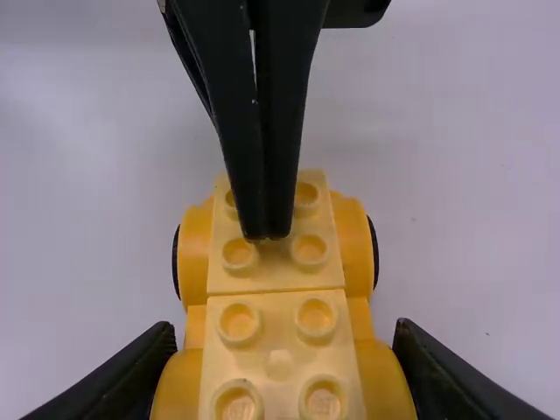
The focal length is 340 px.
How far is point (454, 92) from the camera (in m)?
0.194
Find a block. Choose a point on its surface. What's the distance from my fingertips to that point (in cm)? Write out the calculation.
Where the fingertips would meet: at (283, 339), depth ≈ 9.5 cm
Block: at (278, 359), depth ≈ 6.8 cm
Ahead = object depth - fingertip depth = 6.8 - 9.5 = -2.7 cm
Right of the fingertips ≈ -0.1 cm
Down from the fingertips ≈ -0.6 cm
Straight-line distance = √(ahead² + right² + down²) = √((-2.7)² + (-0.1)² + (-0.6)²) = 2.8 cm
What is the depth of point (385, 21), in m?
0.250
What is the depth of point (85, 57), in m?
0.228
